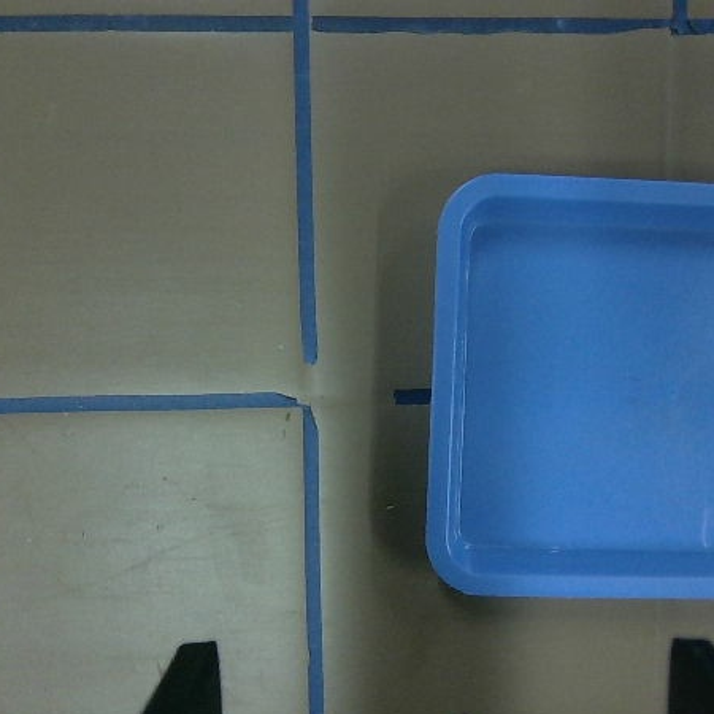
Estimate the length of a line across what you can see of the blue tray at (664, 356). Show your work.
Physical size ≈ 26.3 cm
Edges: (659, 596), (671, 183)
Size in the image = √((671 - 659)² + (596 - 183)²) = 413 px
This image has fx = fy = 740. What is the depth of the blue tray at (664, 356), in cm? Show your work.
Depth = focal length × physical size / size in the image = 740 × 26.3 / 413 = 47.1 cm
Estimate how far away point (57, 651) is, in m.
0.491
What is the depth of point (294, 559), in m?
0.495
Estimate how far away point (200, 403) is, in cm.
48.4
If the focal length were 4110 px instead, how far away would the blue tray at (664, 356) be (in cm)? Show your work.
Depth = focal length × physical size / size in the image = 4110 × 26.3 / 413 = 261.7 cm
